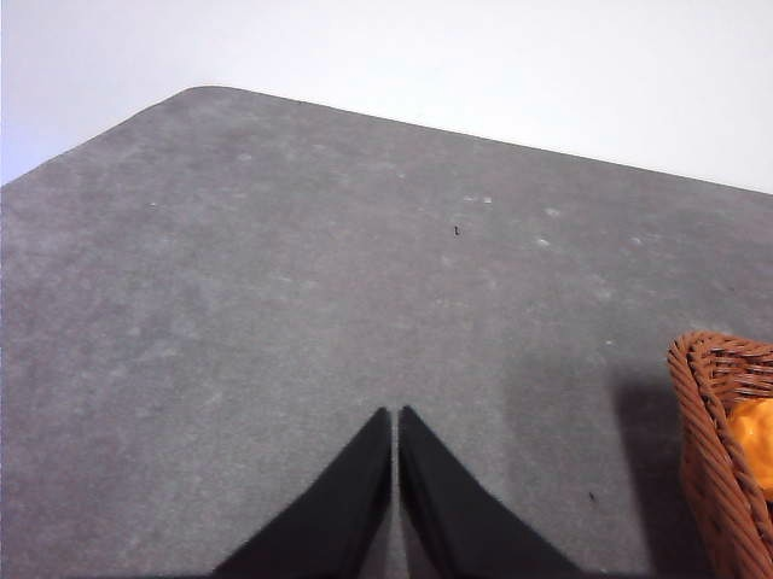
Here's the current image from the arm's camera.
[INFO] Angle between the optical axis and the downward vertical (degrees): 57°
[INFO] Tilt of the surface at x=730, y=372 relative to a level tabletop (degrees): 65°
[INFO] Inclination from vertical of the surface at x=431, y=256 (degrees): 90°
